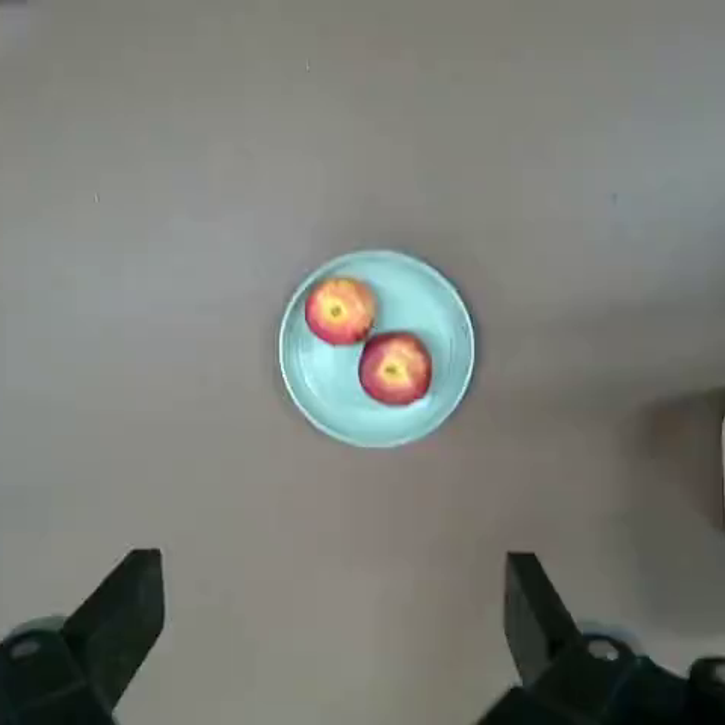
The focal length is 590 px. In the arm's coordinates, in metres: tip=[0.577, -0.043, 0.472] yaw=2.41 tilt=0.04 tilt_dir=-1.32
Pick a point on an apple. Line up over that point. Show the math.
Apple: pixel (393, 363)
Going straight down, the gripper lands at: (379, 379)
Error right in the picture ≈ 0.013 m
Error up in the picture ≈ 0.016 m
Picture right, in the arm's axes = (cos(yaw), sin(yaw)) = (cos(2.41), sin(2.41)) = (-0.744, 0.668)
Picture up, in the arm's axes = (-sin(yaw), cos(yaw)) = (-0.668, -0.744)
Move = error right · picture right + error up · picture up = 0.013 · (-0.744, 0.668) + 0.016 · (-0.668, -0.744) = (-0.020, -0.003) m
Target = tip + move = (0.577, -0.043) + (-0.020, -0.003) = (0.557, -0.046) m
Length of the move = √((-0.020)² + (-0.003)²) = 0.02022 m
Lined up before the move (within 0.02 m)? 0.02022 ≥ 0.02, so no
